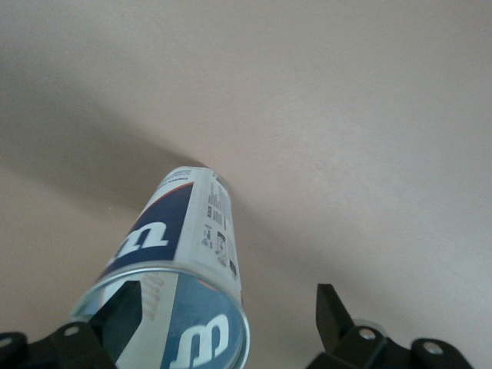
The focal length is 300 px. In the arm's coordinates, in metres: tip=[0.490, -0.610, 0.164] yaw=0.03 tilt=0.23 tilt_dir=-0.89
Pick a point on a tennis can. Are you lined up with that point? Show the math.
Tennis can: at (181, 245)
Where the gripper would land: (229, 300)
Gap right in the picture ≈ -0.023 m
Gap up in the picture ≈ 0.034 m
Picture right, in the arm's axes = (cos(yaw), sin(yaw)) = (cos(0.03), sin(0.03)) = (1.000, 0.030)
Picture up, in the arm's axes = (-sin(yaw), cos(yaw)) = (-0.030, 1.000)
Move = gap right × picture right + gap up × picture up = -0.023 × (1.000, 0.030) + 0.034 × (-0.030, 1.000) = (-0.024, 0.033) m
Target = tip + move = (0.490, -0.610) + (-0.024, 0.033) = (0.466, -0.577) m
Length of the move = √((-0.024)² + 0.033²) = 0.041 m
Lined up (within 0.02 m)? 0.041 ≥ 0.02, so no
